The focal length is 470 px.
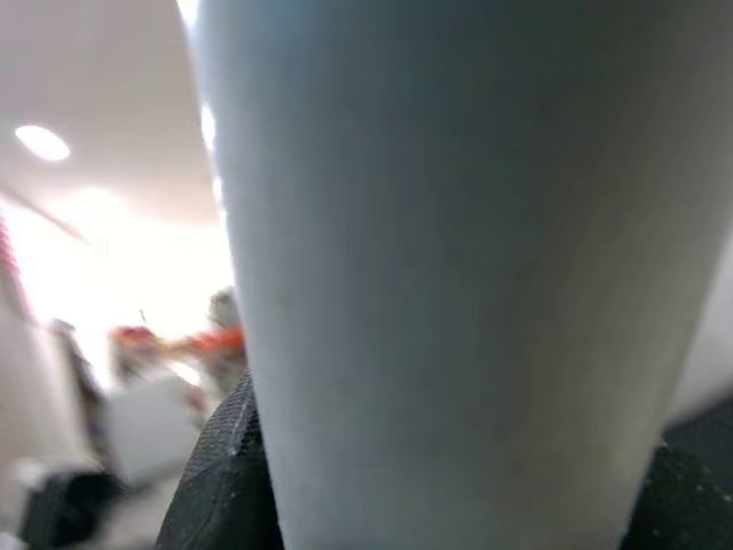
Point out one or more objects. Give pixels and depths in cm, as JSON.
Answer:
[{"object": "leg", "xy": [446, 262], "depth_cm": 4.3}]

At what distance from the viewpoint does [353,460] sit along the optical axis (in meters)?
0.056

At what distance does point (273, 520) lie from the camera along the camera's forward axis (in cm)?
6.1

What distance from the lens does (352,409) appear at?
0.053m

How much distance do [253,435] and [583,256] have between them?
49mm

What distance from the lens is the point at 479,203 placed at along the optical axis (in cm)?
4.1

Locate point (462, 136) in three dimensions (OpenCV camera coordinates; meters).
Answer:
(0.008, -0.011, 0.039)

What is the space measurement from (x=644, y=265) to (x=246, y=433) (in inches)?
2.09

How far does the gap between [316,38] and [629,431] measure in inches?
2.17

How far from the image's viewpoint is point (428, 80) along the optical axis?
38 millimetres

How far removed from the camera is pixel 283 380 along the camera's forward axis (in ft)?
0.189

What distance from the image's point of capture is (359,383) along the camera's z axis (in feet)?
0.167

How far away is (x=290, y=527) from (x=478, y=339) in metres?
0.038

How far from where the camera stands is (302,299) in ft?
0.165

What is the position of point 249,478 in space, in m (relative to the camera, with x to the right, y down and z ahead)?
(-0.016, 0.027, 0.061)
